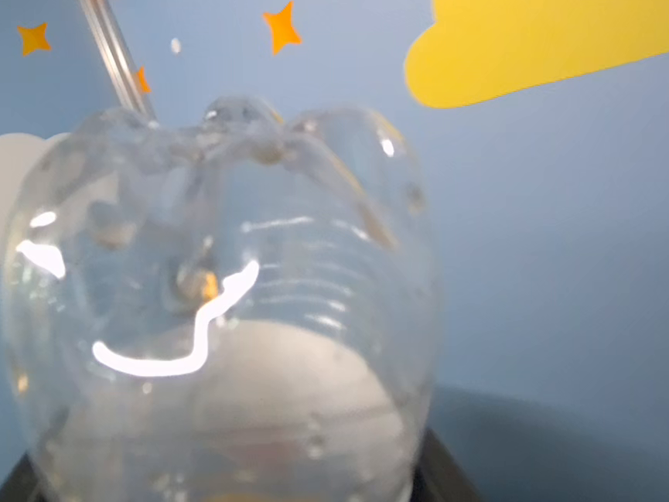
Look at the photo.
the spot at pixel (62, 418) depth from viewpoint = 2.7 inches
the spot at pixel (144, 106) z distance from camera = 30.3 inches
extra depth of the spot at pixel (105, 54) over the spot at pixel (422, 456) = 25.6 inches
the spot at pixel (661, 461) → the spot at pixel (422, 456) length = 20.6 inches
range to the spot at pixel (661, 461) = 21.1 inches
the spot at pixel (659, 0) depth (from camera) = 14.0 inches
